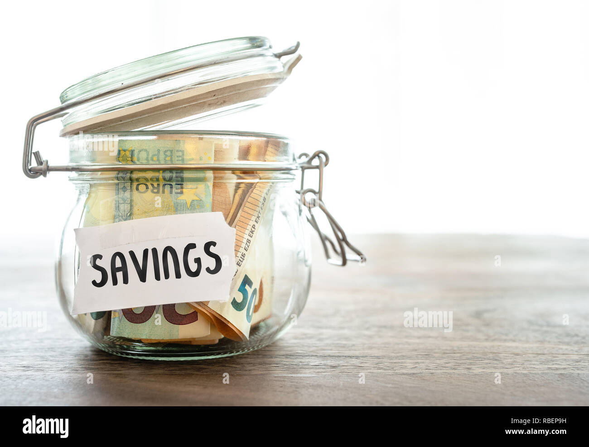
The depth of the jar lid is 327 millimeters.
The depth of the spot at (217, 338) is 329 millimeters.
The jar filled with money has a depth from the camera of 323 millimeters.
The white paper label appears at a camera distance of 318 millimeters.
The distance between the lens and the metal wire clasp at (319, 203) is 371 millimeters.
The distance between the lens and the spot at (248, 262) is 332 millimeters.
